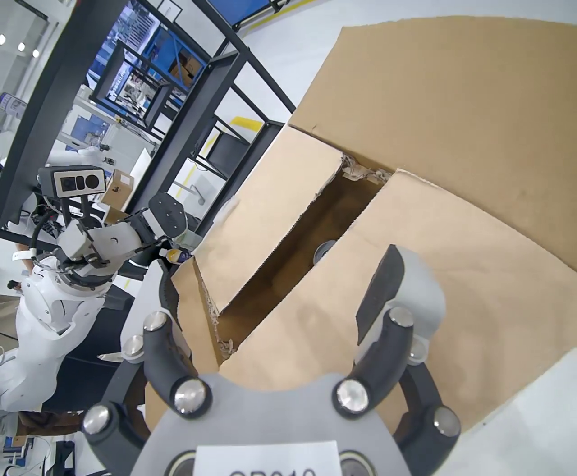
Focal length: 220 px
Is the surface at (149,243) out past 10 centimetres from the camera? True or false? True
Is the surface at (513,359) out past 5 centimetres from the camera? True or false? True
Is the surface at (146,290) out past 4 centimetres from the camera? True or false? True
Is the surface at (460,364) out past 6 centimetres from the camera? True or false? True
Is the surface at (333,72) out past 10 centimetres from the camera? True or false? True
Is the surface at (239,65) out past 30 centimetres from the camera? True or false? True
